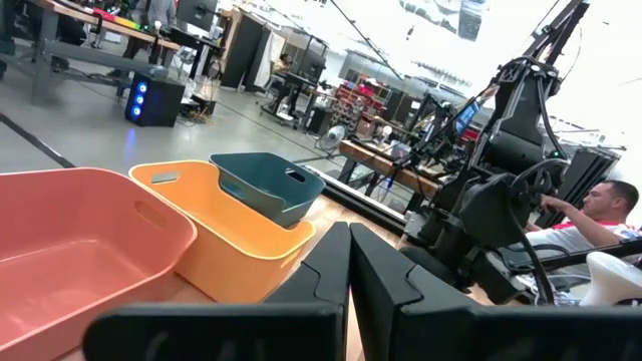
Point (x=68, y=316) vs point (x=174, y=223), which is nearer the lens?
Point (x=68, y=316) is closer.
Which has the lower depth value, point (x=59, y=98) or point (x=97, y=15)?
Point (x=97, y=15) is closer.
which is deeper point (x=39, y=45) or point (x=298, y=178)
Point (x=39, y=45), it's more distant.
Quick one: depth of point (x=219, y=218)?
I'd say 0.467 meters.
